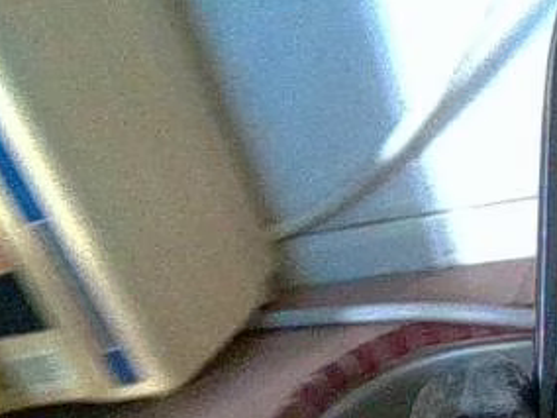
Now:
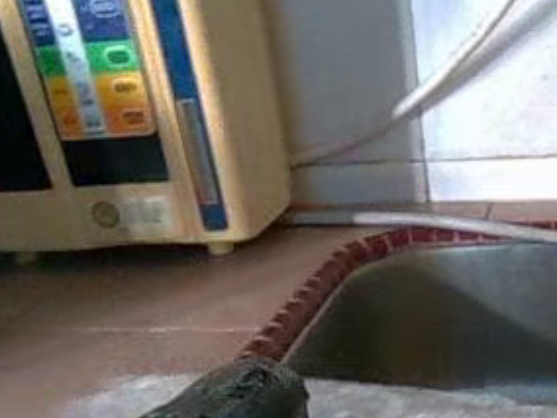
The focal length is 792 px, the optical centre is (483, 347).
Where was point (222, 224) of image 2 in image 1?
[133, 375]
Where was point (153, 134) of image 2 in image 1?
[13, 272]
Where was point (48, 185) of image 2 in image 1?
out of view
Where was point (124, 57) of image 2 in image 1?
out of view
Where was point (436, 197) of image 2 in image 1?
[463, 259]
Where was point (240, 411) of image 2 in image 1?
on the gripper
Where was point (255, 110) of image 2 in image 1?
[165, 203]
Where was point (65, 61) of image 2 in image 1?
out of view
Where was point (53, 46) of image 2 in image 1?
out of view
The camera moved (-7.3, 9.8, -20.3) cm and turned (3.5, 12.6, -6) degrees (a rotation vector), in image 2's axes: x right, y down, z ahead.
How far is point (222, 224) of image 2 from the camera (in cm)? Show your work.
In image 1: (133, 375)
Lens distortion: small
Corrected for the turn = (133, 375) rotated by (-3.5, -12.6, 6) degrees = (-107, 379)
Parallax in x = -107 - 222 = -329 px
Pixels from centre = -107 - 483 = -590 px
Depth = (focal length × move right - pixels from centre × move ahead) / parallax = (792 × (-7.3) - (-590) × (-20.3)) / (-329) = (-5781.6 - 11977) / (-329) = -17758.6 / (-329) = 54.0 cm
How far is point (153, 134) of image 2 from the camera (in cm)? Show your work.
In image 1: (13, 272)
Lens distortion: small
Corrected for the turn = (13, 272) rotated by (-3.5, -12.6, 6) degrees = (-248, 245)
Parallax in x = -248 - 153 = -401 px
Pixels from centre = -248 - 483 = -731 px
Depth = (focal length × move right - pixels from centre × move ahead) / parallax = (792 × (-7.3) - (-731) × (-20.3)) / (-401) = (-5781.6 - 14839.3) / (-401) = -20620.9 / (-401) = 51.4 cm
